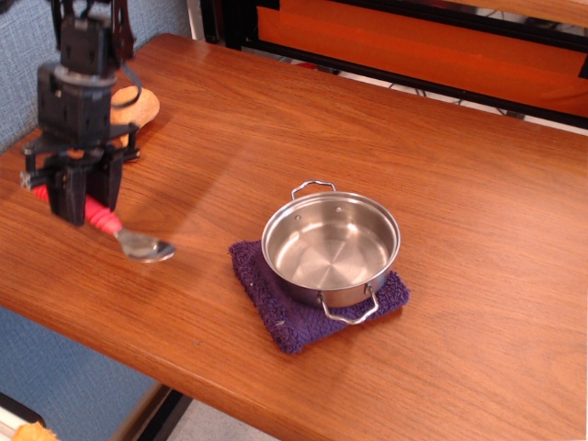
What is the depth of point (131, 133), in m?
0.444
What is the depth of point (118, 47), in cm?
37.6
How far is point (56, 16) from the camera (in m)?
0.367
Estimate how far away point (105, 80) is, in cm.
37.9
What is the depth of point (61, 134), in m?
0.398
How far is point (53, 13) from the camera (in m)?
0.363
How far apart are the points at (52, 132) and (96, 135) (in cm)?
3.0
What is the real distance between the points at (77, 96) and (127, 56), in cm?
4.7
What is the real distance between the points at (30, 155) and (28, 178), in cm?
1.6
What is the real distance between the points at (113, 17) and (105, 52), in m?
0.026
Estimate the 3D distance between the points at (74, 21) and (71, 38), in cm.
1.1
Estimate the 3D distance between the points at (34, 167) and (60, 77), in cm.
6.3
